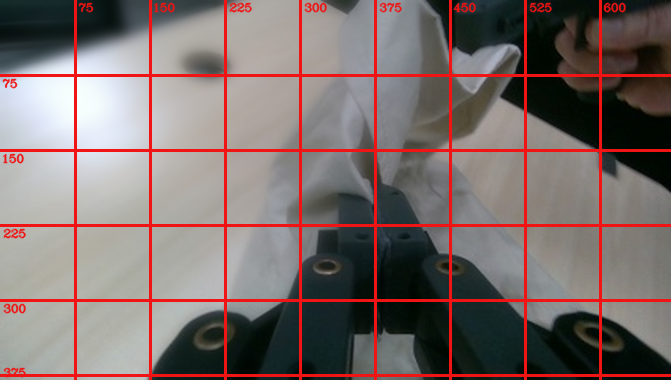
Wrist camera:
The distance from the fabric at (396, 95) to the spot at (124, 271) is 0.195 m.
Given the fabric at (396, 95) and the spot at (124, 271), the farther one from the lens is the spot at (124, 271).
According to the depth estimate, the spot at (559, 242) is 0.315 m from the camera.
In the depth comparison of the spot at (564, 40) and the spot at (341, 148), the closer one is the spot at (341, 148).
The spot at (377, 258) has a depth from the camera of 0.080 m.
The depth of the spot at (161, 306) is 0.205 m.
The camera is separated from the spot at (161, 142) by 0.276 m.
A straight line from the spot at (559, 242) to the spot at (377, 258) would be 0.307 m long.
